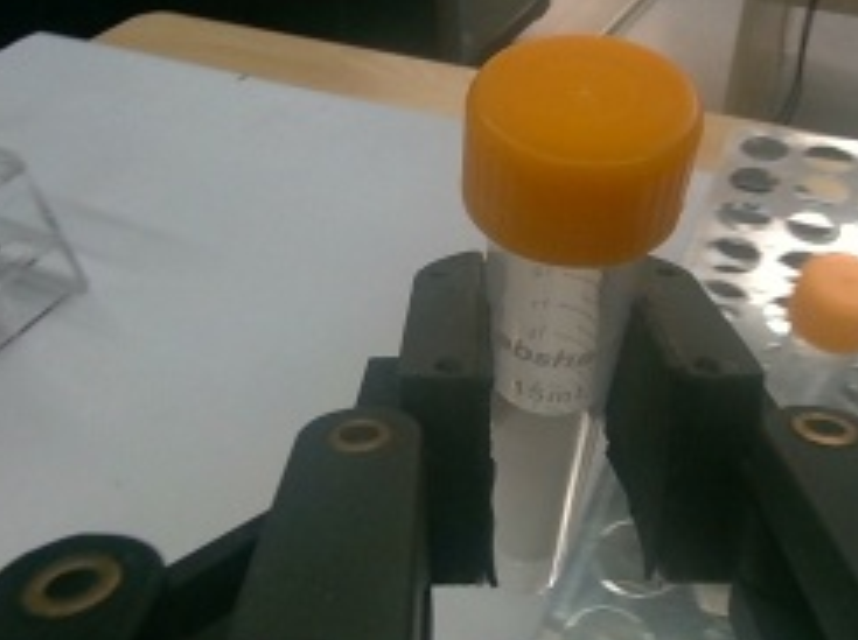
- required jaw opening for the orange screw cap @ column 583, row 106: 0.019 m.
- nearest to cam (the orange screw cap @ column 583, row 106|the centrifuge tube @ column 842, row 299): The orange screw cap.
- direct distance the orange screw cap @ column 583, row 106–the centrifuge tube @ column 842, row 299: 0.108 m.
